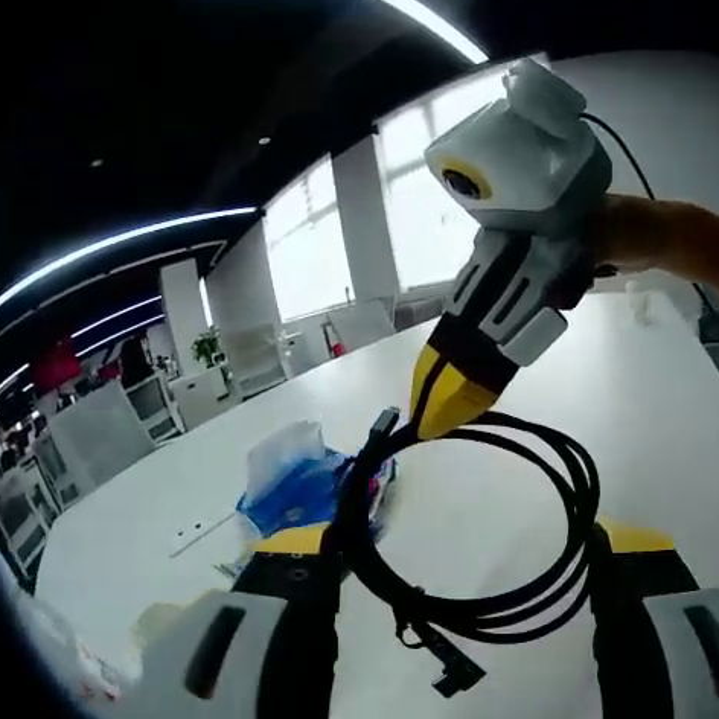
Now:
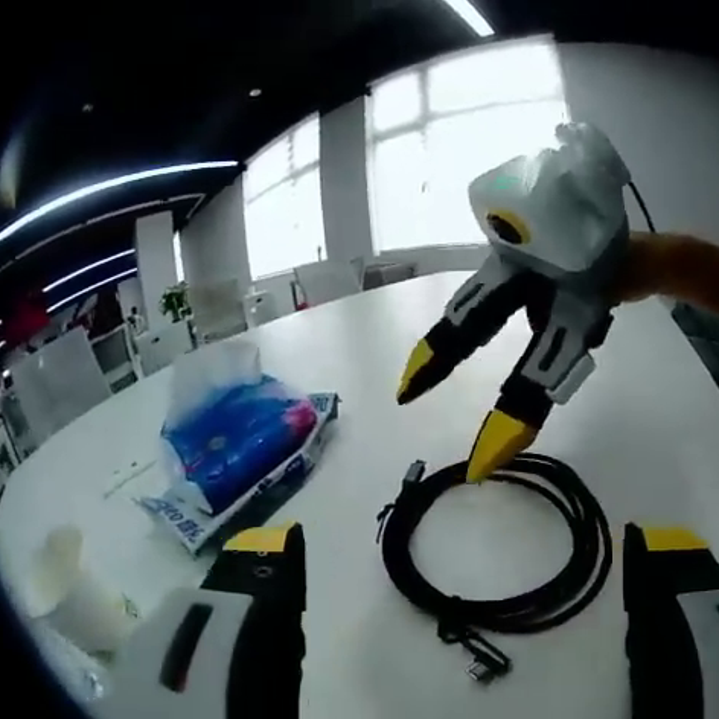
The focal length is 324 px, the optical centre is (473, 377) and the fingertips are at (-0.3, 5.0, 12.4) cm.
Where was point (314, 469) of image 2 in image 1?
[381, 531]
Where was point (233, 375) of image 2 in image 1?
[301, 451]
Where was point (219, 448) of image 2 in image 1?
[295, 519]
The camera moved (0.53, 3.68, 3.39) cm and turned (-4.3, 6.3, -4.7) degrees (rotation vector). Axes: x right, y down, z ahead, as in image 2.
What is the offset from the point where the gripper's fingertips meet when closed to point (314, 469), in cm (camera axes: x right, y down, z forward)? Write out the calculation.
Match in image 1: (381, 531)
Lens distortion: too large to triangulate
Estimated depth: about 23.5 cm
Right of the camera: about -13.0 cm
Down from the camera: about 7.6 cm
From the fingertips = (right, down, depth) - fingertips = (-13.0, 7.6, 23.5) - (-0.3, 5.0, 12.4) = (-12.7, 2.6, 11.1) cm
Is that point where the fingertips would close? no
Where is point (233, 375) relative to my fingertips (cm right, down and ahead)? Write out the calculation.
Match in image 1: (301, 451)
Lens distortion: too large to triangulate
Estimated depth: about 21.5 cm
Right of the camera: about -19.9 cm
Down from the camera: about -0.2 cm
From the fingertips = (right, down, depth) - fingertips = (-19.9, -0.2, 21.5) - (-0.3, 5.0, 12.4) = (-19.6, -5.2, 9.1) cm
Is that point where the fingertips would close? no
